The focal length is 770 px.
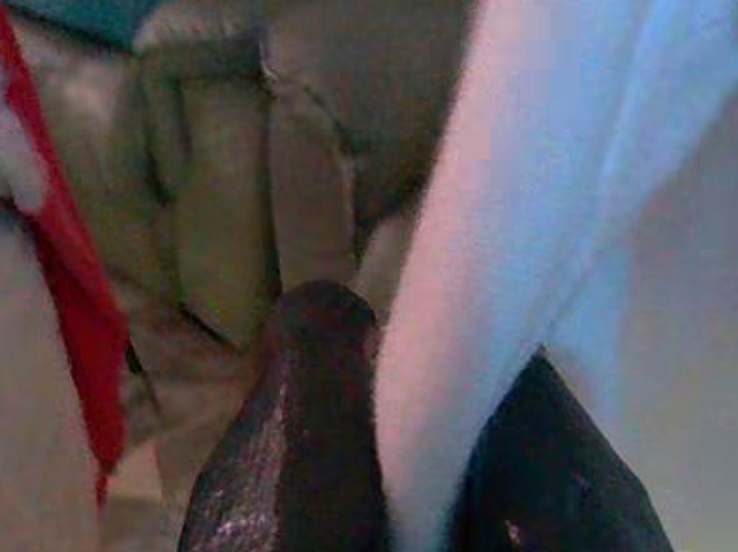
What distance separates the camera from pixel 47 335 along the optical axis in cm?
45.8

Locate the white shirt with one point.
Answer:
(718, 205)

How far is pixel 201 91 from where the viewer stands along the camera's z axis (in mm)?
871

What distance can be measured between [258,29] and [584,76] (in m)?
0.789

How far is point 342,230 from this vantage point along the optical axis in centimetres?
76.7

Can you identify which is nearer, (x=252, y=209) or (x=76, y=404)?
(x=76, y=404)

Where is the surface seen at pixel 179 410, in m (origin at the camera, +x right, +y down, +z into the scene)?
(-0.254, 0.180, 0.999)

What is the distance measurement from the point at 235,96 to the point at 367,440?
82.9 centimetres

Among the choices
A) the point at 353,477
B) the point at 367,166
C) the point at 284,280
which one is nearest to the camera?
the point at 353,477

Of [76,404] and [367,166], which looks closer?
[76,404]

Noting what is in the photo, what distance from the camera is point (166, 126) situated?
0.914m

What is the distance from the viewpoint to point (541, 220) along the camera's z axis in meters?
0.061

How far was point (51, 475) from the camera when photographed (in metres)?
0.435

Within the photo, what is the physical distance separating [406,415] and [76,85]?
1017mm

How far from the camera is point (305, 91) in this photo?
0.738 metres

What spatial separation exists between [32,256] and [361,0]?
0.489 metres

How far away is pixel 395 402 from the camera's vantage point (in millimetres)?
62

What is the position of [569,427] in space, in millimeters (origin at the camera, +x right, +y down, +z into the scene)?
(16, 12, 62)
